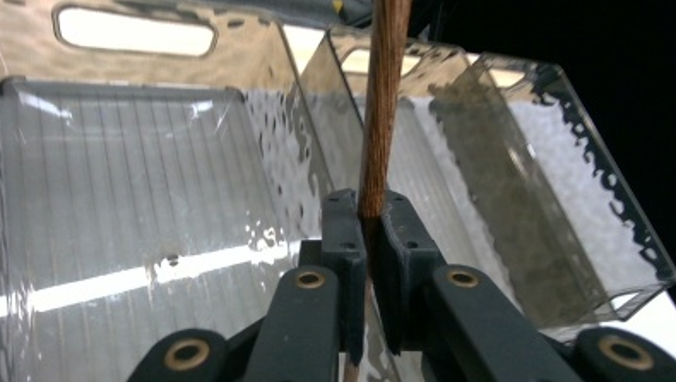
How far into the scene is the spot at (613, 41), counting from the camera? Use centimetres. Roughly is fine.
About 102 cm
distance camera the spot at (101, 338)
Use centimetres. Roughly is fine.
About 19 cm
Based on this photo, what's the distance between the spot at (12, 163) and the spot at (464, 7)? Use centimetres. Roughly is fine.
About 151 cm
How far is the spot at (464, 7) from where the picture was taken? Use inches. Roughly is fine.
About 54 in
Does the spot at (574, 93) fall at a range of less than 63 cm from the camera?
Yes
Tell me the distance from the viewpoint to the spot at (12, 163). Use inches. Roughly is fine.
About 8 in
